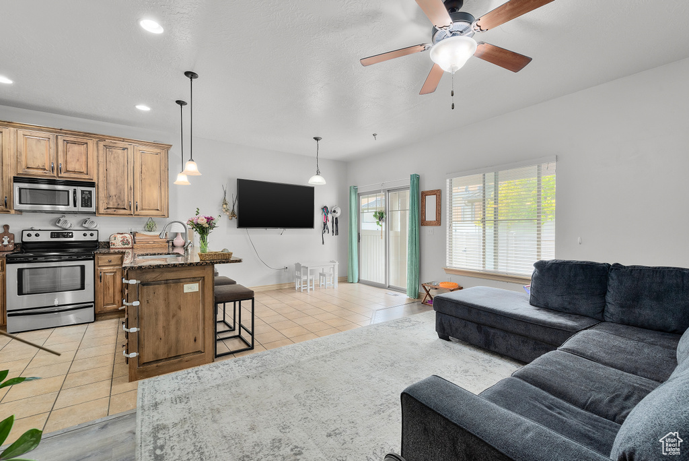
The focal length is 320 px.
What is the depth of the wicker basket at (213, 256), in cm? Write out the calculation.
Endpoints: (198, 256), (232, 255)
Real span ≈ 29.6 cm
Apparent span = √((232 − 198)² + (256 − 255)²) = 34 px
Distance = focal length × real span ÷ apparent span = 320 × 29.6 ÷ 34 = 278.6 cm
